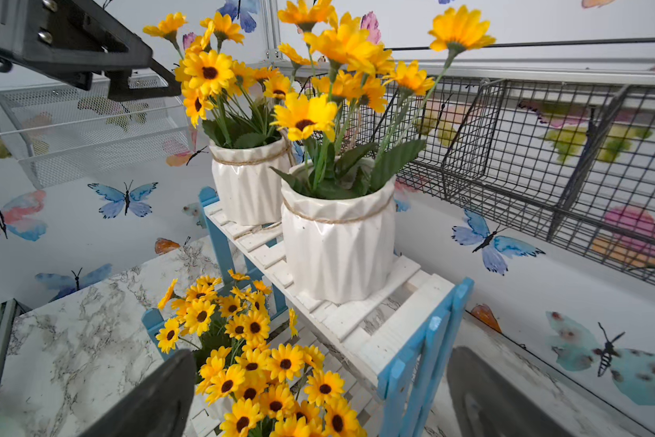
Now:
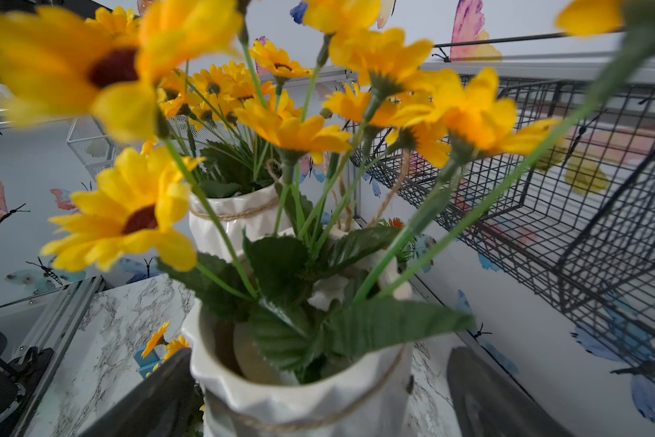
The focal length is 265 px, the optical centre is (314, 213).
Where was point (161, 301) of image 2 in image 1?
[111, 304]
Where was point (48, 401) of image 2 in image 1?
[1, 427]
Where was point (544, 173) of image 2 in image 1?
[428, 134]
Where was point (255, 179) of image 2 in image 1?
[267, 135]
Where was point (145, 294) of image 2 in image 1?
[88, 302]
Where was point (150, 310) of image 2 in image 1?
[102, 315]
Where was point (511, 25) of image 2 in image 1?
[397, 38]
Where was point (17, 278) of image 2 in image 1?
out of view
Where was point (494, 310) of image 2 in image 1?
[407, 238]
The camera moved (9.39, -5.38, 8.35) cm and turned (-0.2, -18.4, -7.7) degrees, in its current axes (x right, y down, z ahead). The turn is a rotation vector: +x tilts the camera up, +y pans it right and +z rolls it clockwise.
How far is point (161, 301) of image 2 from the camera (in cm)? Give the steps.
In image 1: (111, 304)
Lens distortion: small, but non-square pixels can throw off triangulation
Depth ≈ 60.6 cm
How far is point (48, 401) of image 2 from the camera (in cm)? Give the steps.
In image 1: (1, 427)
Lens distortion: small, but non-square pixels can throw off triangulation
Depth ≈ 44.1 cm
